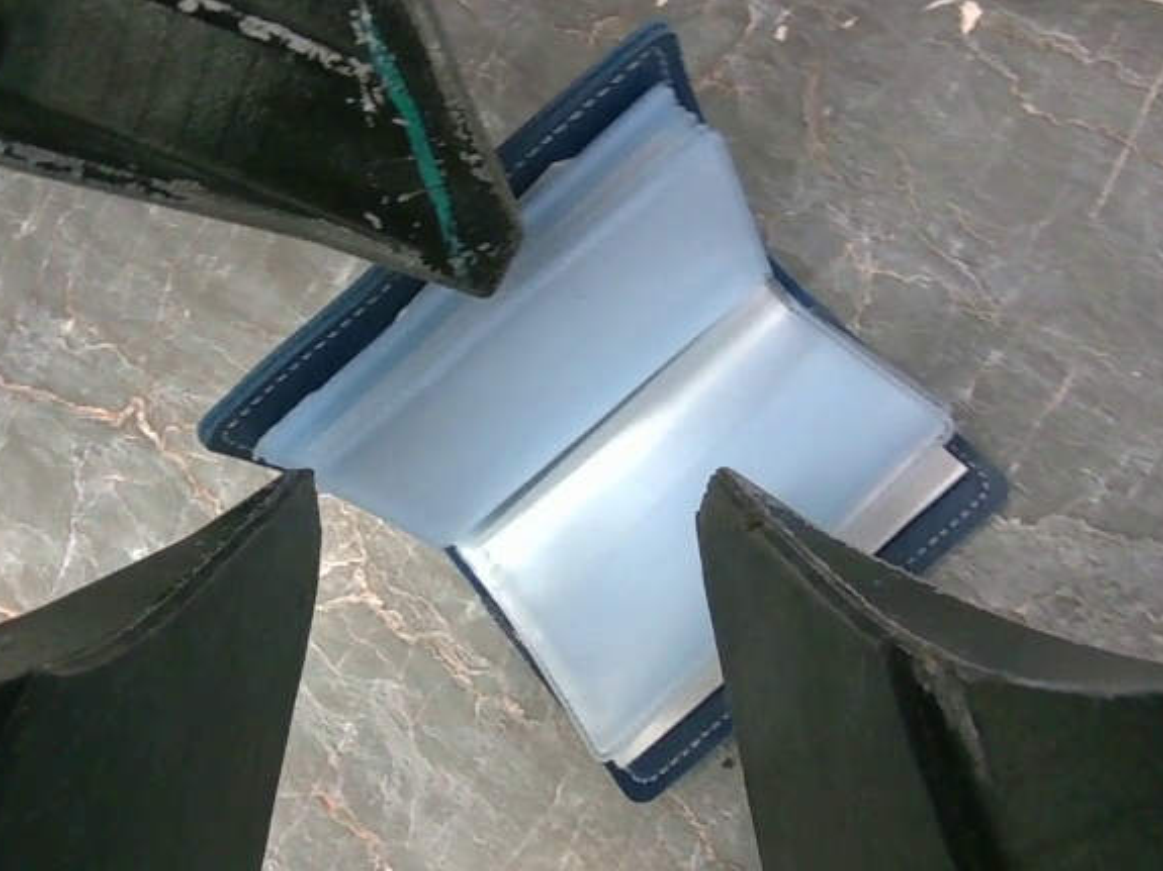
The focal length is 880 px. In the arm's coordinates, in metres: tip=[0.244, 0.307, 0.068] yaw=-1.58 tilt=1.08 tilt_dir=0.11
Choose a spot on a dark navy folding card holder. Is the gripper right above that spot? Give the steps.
Dark navy folding card holder: at (322, 350)
Where the gripper would land: (543, 496)
Offset right in the image ≈ -0.029 m
Offset up in the image ≈ 0.023 m
Image right, in the arm's axes = (cos(yaw), sin(yaw)) = (cos(-1.58), sin(-1.58)) = (-0.009, -1.000)
Image up, in the arm's axes = (-sin(yaw), cos(yaw)) = (1.000, -0.009)
Move = offset right * image right + offset up * image up = -0.029 * (-0.009, -1.000) + 0.023 * (1.000, -0.009) = (0.023, 0.029) m
New position = tip + move = (0.244, 0.307) + (0.023, 0.029) = (0.267, 0.336) m
Length of the move = sqrt(0.023^2 + 0.029^2) = 0.037 m
Lined up (within 0.02 m)? 0.037 >= 0.02, so no
